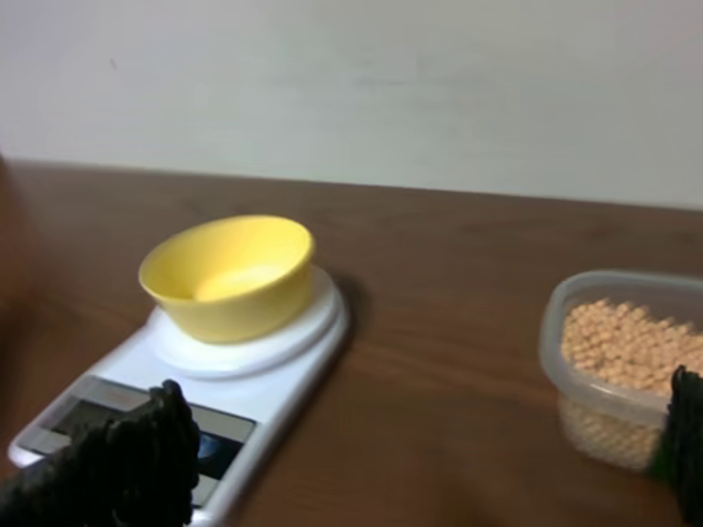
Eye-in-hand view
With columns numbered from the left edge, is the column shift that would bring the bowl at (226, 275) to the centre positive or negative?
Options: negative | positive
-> positive
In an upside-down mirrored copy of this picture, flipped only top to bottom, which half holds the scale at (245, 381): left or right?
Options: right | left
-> left
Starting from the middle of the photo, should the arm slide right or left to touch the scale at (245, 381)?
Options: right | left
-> left
